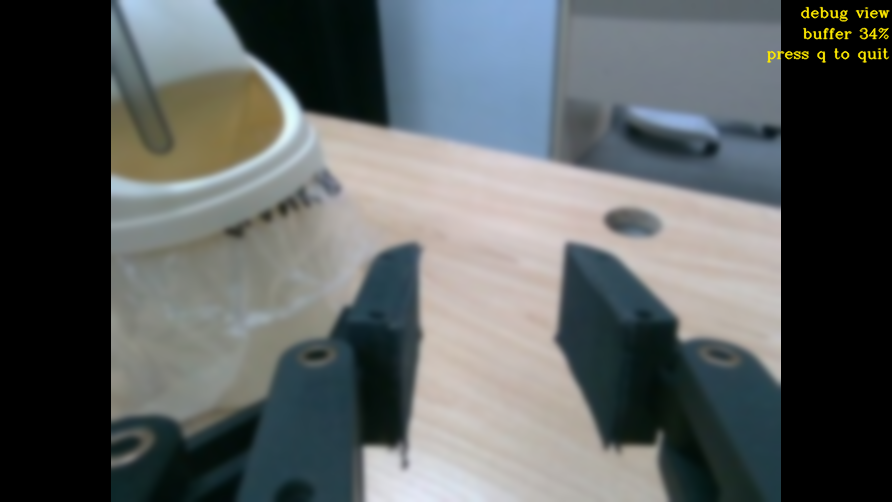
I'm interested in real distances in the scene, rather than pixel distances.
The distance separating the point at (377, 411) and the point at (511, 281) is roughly 0.278 metres.
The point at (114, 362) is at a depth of 0.243 metres.
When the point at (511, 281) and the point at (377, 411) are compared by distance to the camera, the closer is the point at (377, 411).
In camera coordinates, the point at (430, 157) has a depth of 0.548 metres.
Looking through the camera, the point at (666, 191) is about 0.444 metres away.
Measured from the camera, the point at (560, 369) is 0.277 metres away.
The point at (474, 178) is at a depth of 0.492 metres.
